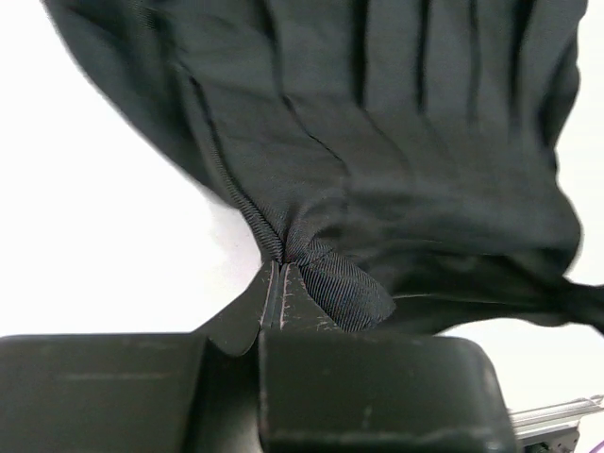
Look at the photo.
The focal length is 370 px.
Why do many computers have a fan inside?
The fan moves air through the computer to keep its parts from overheating.
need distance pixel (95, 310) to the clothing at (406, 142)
Just about 0.234 m.
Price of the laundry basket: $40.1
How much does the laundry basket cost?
$40.1
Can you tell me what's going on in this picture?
A robot gripper is at a crumpled piece of dark cloth lying on a white surface, with part of a metallic object visible in the lower right corner.
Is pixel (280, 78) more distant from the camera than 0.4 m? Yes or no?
No.
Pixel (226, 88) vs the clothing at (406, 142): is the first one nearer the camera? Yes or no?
Yes.
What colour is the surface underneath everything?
The surface is white.
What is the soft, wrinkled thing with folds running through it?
A piece of dark fabric
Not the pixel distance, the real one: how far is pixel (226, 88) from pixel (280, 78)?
0.034 m or so.
